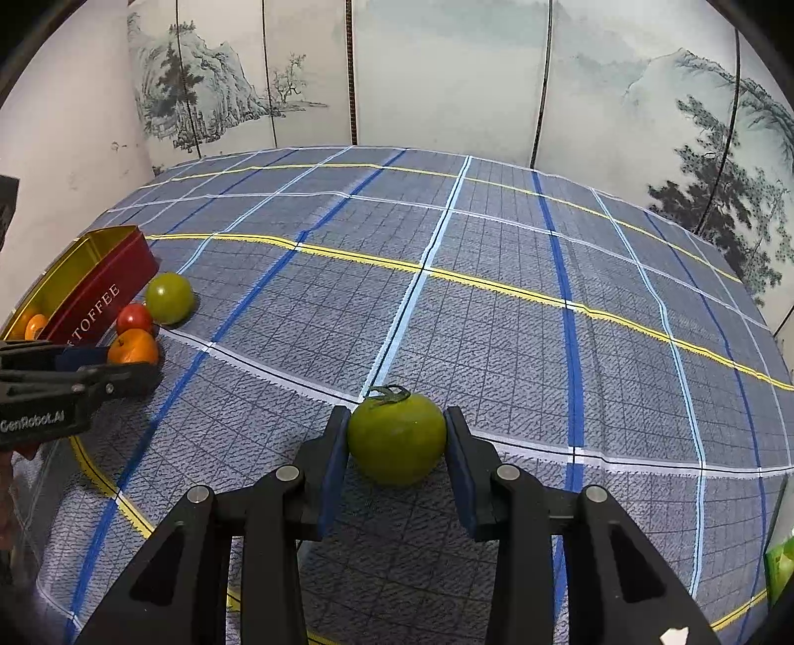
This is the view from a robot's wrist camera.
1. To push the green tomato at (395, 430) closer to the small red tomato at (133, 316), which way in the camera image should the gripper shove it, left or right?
left
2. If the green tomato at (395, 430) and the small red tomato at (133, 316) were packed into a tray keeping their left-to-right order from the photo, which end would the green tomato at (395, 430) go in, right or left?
right
